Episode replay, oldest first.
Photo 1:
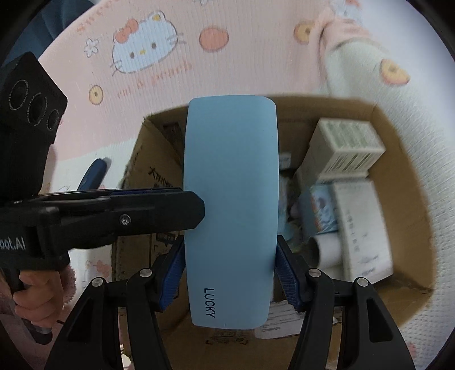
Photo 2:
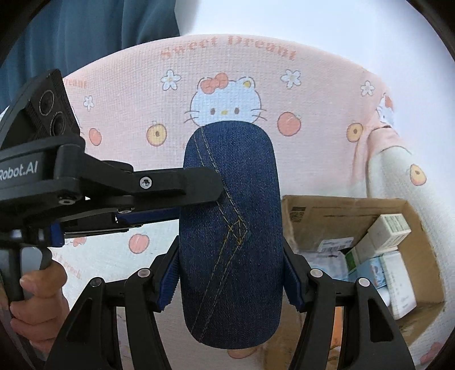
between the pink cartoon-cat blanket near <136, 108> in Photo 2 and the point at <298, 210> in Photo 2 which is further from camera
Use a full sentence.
Comparing the point at <298, 210> in Photo 2 and the pink cartoon-cat blanket near <136, 108> in Photo 2, the more distant object is the pink cartoon-cat blanket near <136, 108> in Photo 2.
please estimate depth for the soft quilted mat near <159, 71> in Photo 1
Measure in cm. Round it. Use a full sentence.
Measured from the camera, the soft quilted mat near <159, 71> in Photo 1 is 32cm away.
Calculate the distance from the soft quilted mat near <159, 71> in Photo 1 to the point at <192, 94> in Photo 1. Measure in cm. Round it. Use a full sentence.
Taking depth into account, the soft quilted mat near <159, 71> in Photo 1 and the point at <192, 94> in Photo 1 are 11cm apart.
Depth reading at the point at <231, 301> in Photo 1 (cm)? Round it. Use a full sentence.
The estimated depth of the point at <231, 301> in Photo 1 from the camera is 10cm.
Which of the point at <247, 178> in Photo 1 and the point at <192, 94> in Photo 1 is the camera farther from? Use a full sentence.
Looking at the point at <247, 178> in Photo 1 and the point at <192, 94> in Photo 1, the one further back is the point at <192, 94> in Photo 1.
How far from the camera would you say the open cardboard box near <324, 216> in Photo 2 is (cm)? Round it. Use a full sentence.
From where the picture was taken, the open cardboard box near <324, 216> in Photo 2 is about 24cm away.
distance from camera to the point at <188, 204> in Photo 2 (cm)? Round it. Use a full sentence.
The point at <188, 204> in Photo 2 is at a depth of 8cm.
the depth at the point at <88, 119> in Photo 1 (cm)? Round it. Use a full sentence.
The estimated depth of the point at <88, 119> in Photo 1 from the camera is 41cm.
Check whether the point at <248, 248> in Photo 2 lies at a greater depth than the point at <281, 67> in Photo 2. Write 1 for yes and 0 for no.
0
